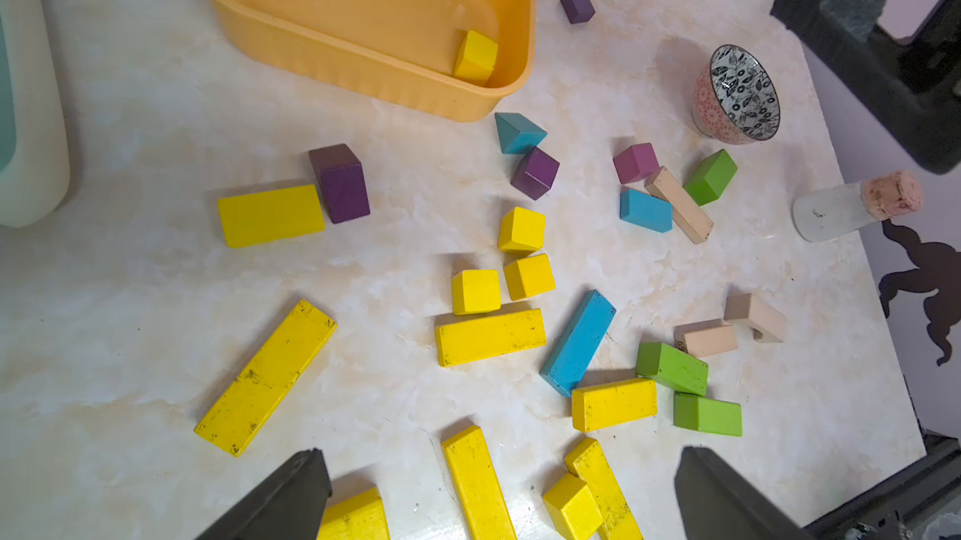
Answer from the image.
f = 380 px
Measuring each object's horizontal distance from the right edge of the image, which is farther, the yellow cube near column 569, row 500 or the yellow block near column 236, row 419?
The yellow block
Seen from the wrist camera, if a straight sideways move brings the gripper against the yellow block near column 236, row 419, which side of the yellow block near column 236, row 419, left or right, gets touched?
Right
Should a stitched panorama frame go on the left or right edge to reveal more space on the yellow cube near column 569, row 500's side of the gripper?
Right
